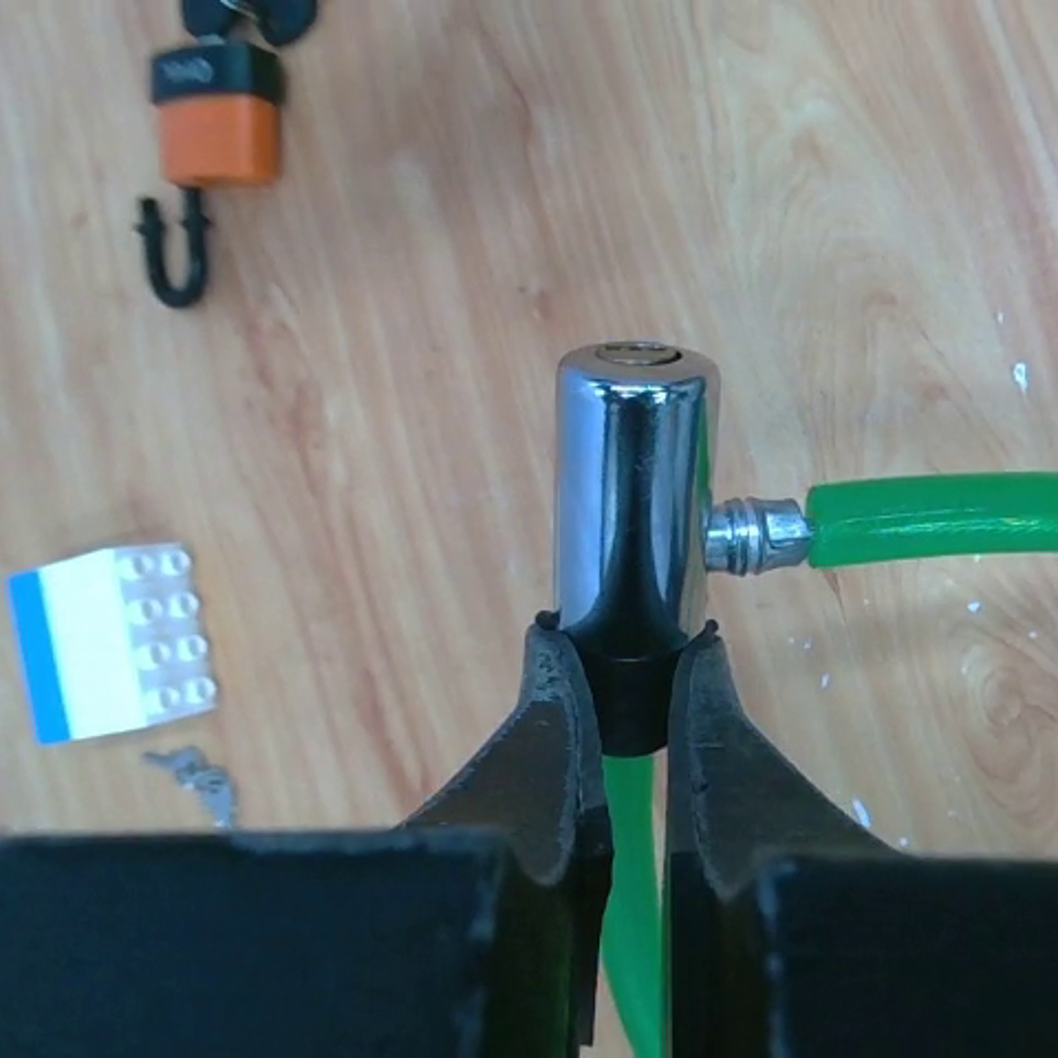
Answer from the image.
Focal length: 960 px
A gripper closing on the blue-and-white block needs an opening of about 6.3 cm.
